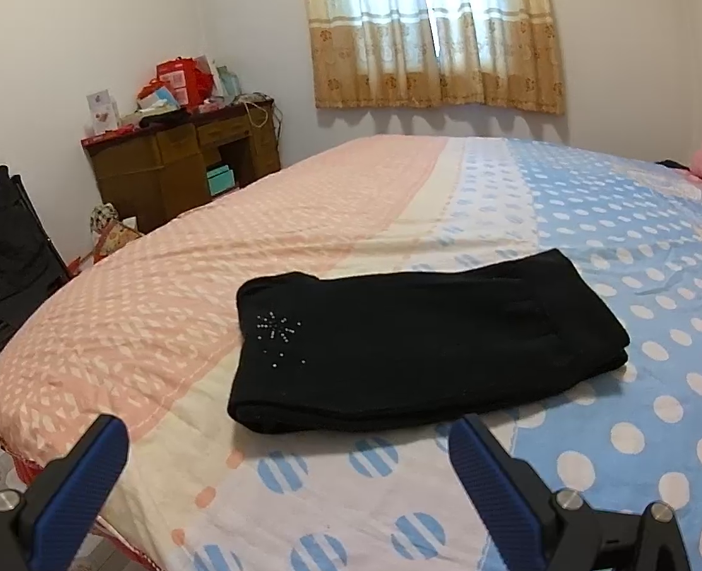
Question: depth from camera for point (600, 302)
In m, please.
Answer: 0.3 m.

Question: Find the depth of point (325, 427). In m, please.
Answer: 0.2 m.

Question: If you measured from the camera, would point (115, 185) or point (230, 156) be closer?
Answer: Point (115, 185).

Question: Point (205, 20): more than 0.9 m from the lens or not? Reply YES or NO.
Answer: YES.

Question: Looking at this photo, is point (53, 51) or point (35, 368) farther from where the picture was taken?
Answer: Point (53, 51).

